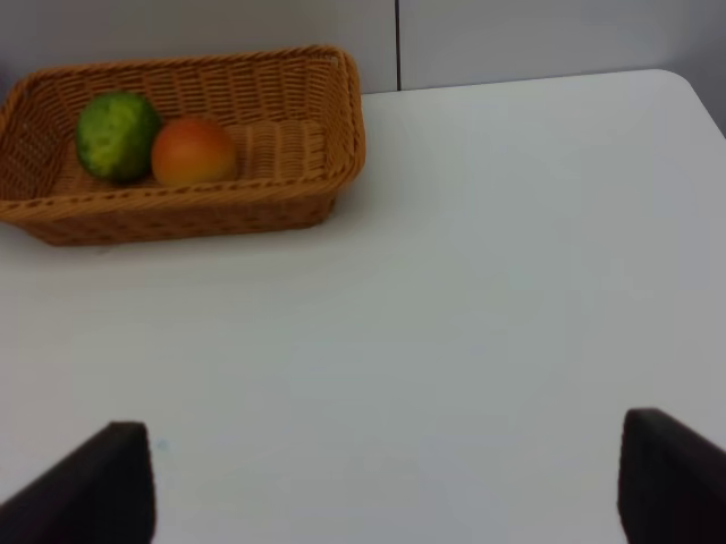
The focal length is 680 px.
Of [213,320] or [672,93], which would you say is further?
[672,93]

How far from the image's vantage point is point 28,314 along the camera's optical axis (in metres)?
0.491

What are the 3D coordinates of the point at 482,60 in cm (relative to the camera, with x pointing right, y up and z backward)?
(10.7, 19.0, -60.4)

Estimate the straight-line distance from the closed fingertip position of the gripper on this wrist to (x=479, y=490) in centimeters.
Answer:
27.1

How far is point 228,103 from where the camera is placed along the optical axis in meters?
0.581

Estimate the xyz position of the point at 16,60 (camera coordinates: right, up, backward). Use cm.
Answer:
(-29.4, 18.4, -58.9)

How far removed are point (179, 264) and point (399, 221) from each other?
0.168m

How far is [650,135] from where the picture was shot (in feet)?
1.833

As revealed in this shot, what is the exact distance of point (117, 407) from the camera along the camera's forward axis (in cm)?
43.0

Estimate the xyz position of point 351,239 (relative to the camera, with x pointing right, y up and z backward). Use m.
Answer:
(-0.008, 0.028, -0.511)

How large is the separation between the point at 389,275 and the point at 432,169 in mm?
121

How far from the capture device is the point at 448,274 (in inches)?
18.81

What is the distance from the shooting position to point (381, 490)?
375 millimetres

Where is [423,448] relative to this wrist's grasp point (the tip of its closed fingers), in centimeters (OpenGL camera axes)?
(3.1, -6.7, -27.0)

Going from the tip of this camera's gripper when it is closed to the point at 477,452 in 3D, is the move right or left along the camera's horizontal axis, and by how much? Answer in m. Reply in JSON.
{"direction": "right", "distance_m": 0.060}

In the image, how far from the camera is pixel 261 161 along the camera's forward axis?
1.849 feet

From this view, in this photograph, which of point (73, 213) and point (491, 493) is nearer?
point (491, 493)

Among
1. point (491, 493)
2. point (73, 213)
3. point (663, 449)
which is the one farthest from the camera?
point (73, 213)

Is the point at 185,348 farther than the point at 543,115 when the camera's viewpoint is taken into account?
No

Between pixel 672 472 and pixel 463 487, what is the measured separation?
279mm

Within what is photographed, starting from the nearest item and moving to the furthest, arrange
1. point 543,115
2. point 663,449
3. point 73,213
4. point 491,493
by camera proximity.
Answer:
1. point 663,449
2. point 491,493
3. point 73,213
4. point 543,115

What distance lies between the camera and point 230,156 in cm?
52.5

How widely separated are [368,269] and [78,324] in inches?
8.08

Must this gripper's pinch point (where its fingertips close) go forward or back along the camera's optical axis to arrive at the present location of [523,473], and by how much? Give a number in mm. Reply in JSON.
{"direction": "forward", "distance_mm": 255}

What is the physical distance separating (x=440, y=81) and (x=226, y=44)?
19.1 centimetres

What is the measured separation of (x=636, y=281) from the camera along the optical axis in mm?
458

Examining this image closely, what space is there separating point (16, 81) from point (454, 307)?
0.427m
